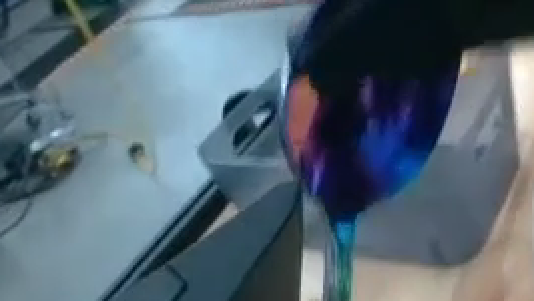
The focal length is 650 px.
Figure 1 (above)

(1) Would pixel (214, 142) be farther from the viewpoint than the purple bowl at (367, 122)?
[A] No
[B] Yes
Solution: [B] Yes
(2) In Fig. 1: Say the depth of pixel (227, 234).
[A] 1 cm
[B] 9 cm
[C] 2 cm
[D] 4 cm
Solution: [B] 9 cm
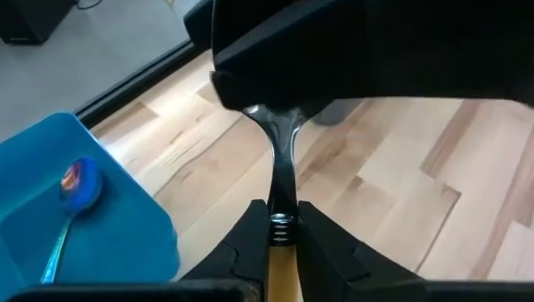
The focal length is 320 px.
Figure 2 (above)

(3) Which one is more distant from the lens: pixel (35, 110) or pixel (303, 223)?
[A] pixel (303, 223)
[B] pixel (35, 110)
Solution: [B] pixel (35, 110)
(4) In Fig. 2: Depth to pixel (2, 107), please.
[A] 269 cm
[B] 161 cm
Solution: [B] 161 cm
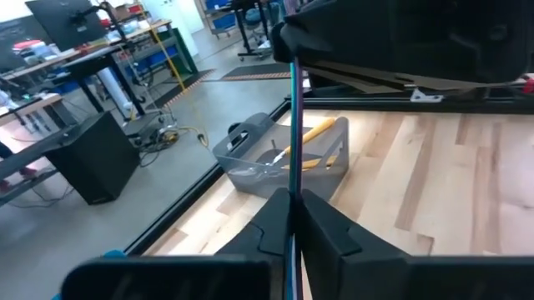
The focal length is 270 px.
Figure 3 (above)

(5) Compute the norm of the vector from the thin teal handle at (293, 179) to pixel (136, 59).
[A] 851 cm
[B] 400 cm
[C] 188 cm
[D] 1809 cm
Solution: [B] 400 cm
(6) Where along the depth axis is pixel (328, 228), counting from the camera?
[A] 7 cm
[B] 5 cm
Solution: [A] 7 cm
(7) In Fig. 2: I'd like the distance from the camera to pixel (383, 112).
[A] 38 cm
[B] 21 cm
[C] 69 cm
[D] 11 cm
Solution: [A] 38 cm
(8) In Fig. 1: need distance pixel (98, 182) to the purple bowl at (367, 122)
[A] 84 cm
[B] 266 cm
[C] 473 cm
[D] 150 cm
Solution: [B] 266 cm
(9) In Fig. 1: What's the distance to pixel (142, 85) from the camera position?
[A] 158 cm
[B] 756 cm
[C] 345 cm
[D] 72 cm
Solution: [C] 345 cm
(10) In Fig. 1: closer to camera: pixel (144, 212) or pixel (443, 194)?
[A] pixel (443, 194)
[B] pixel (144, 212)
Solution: [A] pixel (443, 194)
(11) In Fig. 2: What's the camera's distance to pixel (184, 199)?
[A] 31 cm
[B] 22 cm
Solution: [A] 31 cm
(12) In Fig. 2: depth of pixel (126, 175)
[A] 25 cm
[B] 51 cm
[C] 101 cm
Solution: [A] 25 cm
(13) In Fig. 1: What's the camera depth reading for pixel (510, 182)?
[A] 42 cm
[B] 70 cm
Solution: [A] 42 cm
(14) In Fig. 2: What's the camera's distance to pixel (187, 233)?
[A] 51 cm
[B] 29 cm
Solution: [B] 29 cm
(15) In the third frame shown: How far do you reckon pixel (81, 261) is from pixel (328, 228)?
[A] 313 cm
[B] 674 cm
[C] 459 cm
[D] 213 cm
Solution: [D] 213 cm
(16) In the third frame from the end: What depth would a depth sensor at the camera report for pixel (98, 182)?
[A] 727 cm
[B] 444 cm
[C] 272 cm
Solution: [C] 272 cm
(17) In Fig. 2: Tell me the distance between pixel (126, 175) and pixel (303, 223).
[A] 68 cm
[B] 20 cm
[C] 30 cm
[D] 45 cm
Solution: [B] 20 cm
